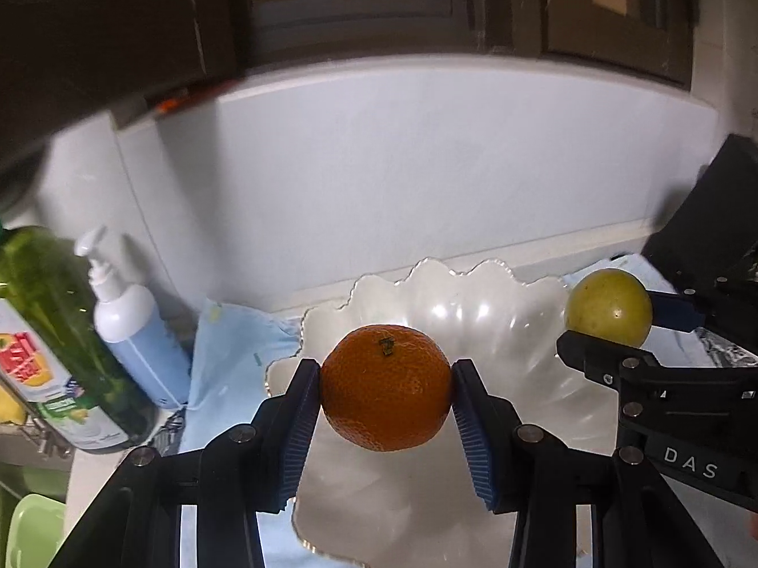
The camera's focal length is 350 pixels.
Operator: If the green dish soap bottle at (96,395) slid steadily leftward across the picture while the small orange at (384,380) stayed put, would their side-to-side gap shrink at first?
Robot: no
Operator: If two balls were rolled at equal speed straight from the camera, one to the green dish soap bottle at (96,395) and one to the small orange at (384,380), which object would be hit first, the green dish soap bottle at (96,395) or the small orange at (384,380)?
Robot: the small orange
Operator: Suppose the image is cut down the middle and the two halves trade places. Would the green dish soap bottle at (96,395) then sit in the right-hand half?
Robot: yes
